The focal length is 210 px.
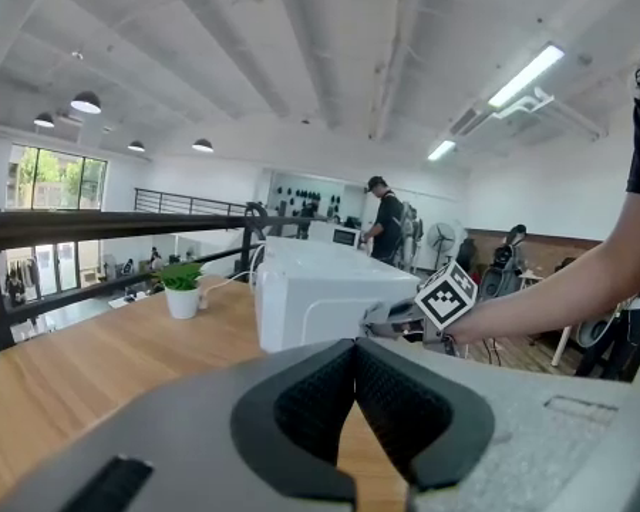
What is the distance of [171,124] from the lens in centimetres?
522.3

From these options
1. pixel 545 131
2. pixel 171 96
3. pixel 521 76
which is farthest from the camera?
pixel 171 96

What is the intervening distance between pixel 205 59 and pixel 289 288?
16.585 feet

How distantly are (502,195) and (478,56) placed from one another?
9.199ft

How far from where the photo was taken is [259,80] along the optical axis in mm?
3616

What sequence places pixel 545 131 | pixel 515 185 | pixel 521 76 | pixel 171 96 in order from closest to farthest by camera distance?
1. pixel 521 76
2. pixel 545 131
3. pixel 515 185
4. pixel 171 96

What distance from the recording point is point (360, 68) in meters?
2.719

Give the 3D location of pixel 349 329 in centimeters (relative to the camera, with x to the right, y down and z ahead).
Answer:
(5.5, 14.5, 41.7)

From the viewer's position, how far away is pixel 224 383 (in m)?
0.071

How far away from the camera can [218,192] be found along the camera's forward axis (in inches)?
225.45

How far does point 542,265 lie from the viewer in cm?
225.7

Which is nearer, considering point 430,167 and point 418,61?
point 418,61

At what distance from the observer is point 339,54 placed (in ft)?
8.216

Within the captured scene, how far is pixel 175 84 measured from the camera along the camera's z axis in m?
3.600

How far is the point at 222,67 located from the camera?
3.229 metres

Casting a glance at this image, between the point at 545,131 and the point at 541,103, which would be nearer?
the point at 541,103

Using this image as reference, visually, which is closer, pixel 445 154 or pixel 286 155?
pixel 445 154

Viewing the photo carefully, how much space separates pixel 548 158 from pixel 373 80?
329.3cm

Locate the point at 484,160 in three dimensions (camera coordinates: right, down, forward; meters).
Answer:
(3.821, -2.214, 3.837)

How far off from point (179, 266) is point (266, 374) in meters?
0.725

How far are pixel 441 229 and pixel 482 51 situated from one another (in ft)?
13.056

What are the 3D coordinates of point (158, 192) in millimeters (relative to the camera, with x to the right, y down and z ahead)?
(-5020, -1785, 5826)

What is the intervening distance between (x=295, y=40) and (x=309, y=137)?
9.531 feet
